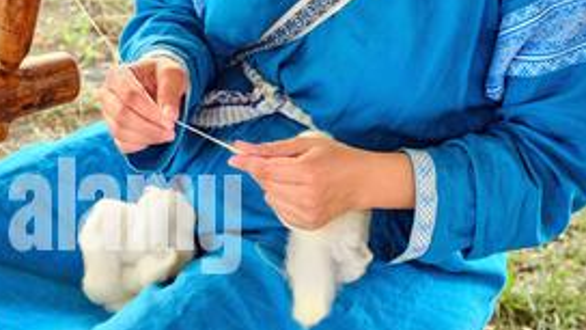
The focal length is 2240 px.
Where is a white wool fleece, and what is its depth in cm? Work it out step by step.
Pixel: (136, 244)
Opposite edges: (82, 287), (188, 201)
Apparent size = √((188 − 82)² + (287 − 201)²) = 136 px
Actual size ≈ 12.8 cm
Depth = focal length × actual size ÷ apparent size = 2240 × 12.8 ÷ 136 = 210.8 cm
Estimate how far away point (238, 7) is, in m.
2.111
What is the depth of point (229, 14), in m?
2.123
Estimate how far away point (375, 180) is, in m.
1.982
